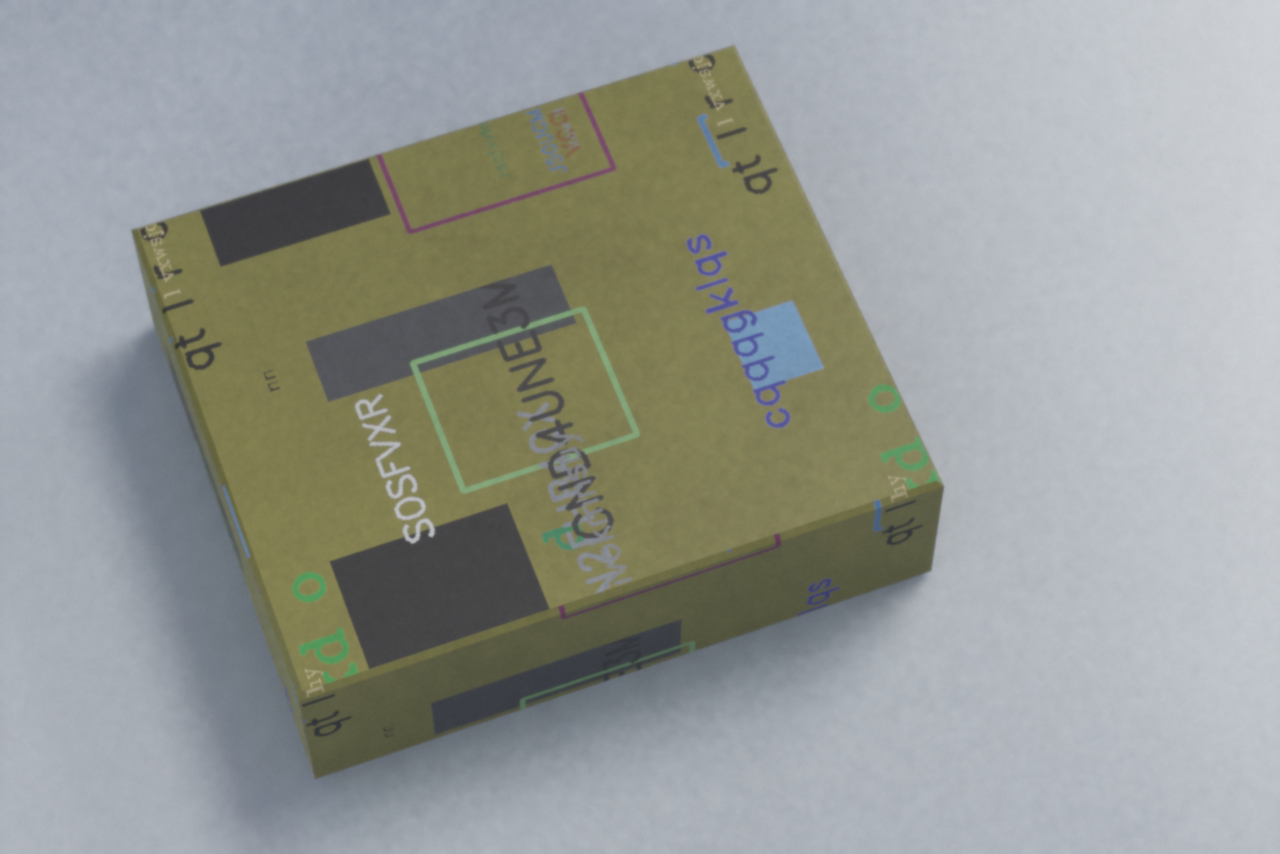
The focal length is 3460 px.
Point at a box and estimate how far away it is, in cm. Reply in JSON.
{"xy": [535, 407], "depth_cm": 45.1}
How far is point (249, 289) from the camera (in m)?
0.460
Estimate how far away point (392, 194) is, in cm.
46.8
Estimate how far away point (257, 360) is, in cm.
45.5
